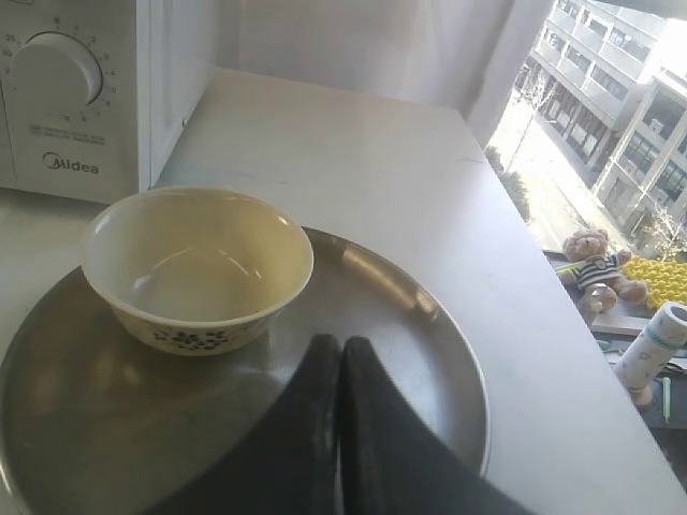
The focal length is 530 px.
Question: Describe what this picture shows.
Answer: A cream-coloured bowl sits on a round metal surface on a white table, beside a white Midea appliance with a dial, with a teddy bear and a white bottle off to the right and buildings outside.

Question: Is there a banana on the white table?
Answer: No, there is no banana on the table.

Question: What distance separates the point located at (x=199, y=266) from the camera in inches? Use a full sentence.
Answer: From the lens, the point located at (x=199, y=266) is about 14.4 in away.

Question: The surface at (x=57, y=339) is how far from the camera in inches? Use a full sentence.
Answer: Looking through the camera, the surface at (x=57, y=339) is about 11.6 in away.

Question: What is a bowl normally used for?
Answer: Holding food or liquid

